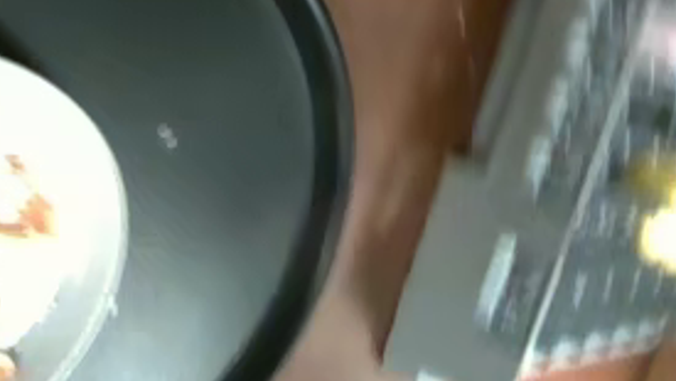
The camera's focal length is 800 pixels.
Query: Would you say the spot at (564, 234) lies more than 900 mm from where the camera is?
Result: nope
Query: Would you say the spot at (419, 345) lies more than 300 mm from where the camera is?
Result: yep
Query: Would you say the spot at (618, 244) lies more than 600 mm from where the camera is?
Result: yep
